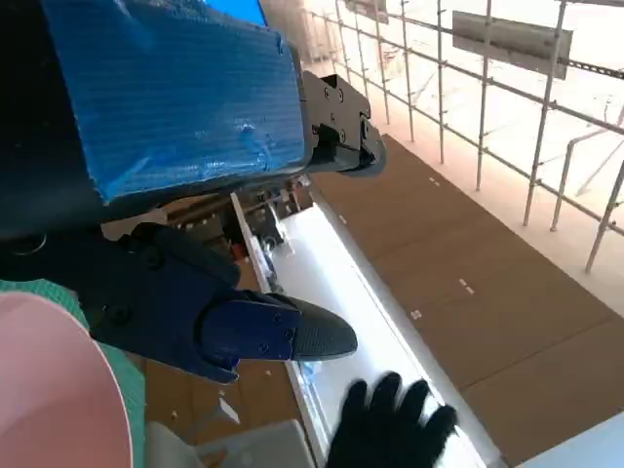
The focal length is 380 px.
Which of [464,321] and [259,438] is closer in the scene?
[259,438]

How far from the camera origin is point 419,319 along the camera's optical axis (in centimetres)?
216.8

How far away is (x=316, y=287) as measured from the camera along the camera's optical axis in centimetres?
286.0

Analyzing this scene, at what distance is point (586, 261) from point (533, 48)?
5.136ft

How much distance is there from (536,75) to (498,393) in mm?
2379

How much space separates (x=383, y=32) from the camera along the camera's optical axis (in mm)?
4407

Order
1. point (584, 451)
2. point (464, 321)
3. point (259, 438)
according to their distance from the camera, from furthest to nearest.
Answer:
point (464, 321)
point (259, 438)
point (584, 451)

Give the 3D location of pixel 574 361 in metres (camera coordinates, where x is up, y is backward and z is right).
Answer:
(-0.586, -1.777, 1.240)

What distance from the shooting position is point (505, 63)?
10.079 feet

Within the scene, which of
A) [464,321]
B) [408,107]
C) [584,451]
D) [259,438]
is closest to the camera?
[584,451]

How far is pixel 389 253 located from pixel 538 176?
4.901 ft

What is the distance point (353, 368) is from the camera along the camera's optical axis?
2293 mm

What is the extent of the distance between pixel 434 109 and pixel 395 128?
0.518 metres

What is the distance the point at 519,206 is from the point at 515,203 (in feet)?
0.132

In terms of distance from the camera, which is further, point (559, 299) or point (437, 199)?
point (437, 199)

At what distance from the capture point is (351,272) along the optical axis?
112.74 inches

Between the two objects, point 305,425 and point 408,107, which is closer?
point 305,425

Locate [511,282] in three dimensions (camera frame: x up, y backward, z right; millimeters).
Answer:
(-263, -2180, 1150)

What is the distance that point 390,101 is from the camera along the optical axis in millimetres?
4650

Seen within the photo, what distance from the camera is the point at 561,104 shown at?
2729 millimetres

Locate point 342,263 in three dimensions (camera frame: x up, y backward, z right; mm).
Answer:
(-210, -2951, 246)

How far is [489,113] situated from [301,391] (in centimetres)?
287.7

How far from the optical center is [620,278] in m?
2.333
